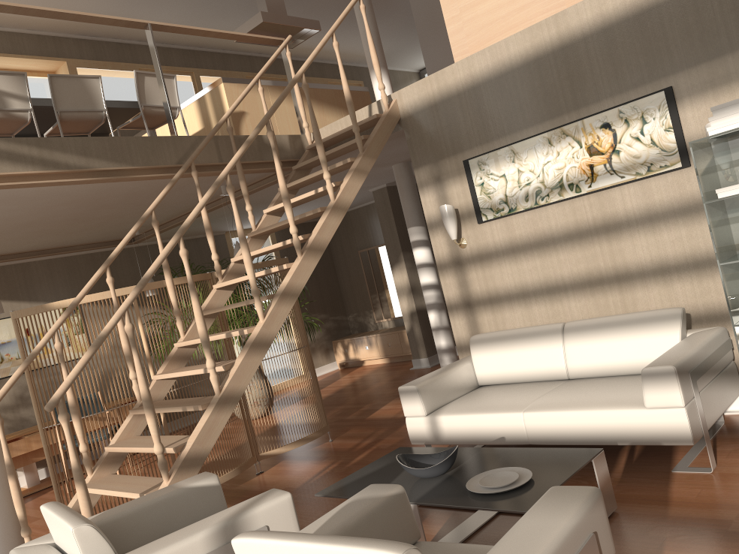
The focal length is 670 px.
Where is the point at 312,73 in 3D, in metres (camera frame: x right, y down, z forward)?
(-0.97, -3.43, 11.27)

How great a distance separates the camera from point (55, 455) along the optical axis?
430 centimetres

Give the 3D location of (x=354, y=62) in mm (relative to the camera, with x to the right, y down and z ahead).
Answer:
(-263, -3858, 12001)

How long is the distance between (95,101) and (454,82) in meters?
3.01

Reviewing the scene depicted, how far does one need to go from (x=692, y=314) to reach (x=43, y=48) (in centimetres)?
769

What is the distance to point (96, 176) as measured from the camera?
15.1ft

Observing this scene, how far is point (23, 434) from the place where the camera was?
21.7 ft

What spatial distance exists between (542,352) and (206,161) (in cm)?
292

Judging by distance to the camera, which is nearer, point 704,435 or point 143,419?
point 704,435

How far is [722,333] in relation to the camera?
3691mm

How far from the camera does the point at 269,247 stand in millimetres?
4716

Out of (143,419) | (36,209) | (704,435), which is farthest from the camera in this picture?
(36,209)

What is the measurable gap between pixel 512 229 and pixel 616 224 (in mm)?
757

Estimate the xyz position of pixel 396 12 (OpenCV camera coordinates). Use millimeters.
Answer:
(416, -4016, 10123)

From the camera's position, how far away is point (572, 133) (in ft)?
14.4

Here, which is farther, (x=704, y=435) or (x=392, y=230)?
(x=392, y=230)

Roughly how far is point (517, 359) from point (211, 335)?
79.5 inches

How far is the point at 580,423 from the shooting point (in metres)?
3.50

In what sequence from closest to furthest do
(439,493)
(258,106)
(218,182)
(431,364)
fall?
1. (439,493)
2. (218,182)
3. (258,106)
4. (431,364)

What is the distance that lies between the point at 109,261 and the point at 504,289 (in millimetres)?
2784

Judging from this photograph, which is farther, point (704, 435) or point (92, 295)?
point (92, 295)

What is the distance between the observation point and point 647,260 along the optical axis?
13.9ft

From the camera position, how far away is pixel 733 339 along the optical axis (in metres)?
3.97
